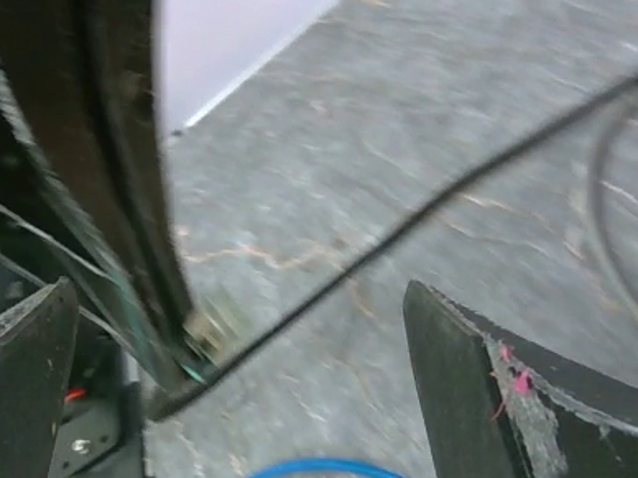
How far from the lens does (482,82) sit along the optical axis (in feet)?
1.502

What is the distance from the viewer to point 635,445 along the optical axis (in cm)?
6.5

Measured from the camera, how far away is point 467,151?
0.430m

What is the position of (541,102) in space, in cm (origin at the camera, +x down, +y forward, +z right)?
(-8.7, 41.8, 14.0)

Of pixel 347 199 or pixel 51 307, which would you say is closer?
pixel 51 307

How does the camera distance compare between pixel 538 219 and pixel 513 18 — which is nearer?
pixel 538 219

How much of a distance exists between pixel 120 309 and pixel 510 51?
0.365m

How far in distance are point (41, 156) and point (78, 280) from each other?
0.052 m

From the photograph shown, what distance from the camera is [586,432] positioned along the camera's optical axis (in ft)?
0.244

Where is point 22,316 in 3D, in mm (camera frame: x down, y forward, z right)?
(15, 116, -56)

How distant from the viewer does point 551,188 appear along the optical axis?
14.96 inches

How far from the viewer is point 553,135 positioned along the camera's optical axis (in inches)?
15.75

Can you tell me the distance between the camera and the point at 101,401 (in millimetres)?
482

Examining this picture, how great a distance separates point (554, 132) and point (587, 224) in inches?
2.84

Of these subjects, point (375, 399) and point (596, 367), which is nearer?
point (596, 367)

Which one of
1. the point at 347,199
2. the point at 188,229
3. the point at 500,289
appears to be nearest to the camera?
the point at 500,289

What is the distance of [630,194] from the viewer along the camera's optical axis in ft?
1.153

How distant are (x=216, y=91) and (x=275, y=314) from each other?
14.38 inches

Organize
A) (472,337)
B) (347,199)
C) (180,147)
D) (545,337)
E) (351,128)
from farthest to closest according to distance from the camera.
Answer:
(180,147) → (351,128) → (347,199) → (545,337) → (472,337)

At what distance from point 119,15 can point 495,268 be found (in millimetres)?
272

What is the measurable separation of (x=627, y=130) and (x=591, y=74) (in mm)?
54

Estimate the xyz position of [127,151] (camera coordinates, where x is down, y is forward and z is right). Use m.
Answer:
(-0.024, 0.170, -0.052)

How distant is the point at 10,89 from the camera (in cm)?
14.6
